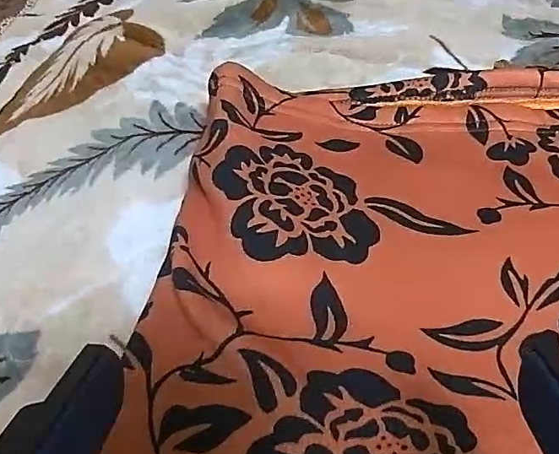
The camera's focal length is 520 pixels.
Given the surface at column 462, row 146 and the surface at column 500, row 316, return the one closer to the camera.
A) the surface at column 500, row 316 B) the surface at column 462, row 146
A) the surface at column 500, row 316
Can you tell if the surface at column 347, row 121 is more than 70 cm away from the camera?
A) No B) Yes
A) No
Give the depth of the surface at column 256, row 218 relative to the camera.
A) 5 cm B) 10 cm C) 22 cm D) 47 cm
C) 22 cm
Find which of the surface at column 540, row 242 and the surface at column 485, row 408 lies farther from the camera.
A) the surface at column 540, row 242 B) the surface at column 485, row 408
A) the surface at column 540, row 242
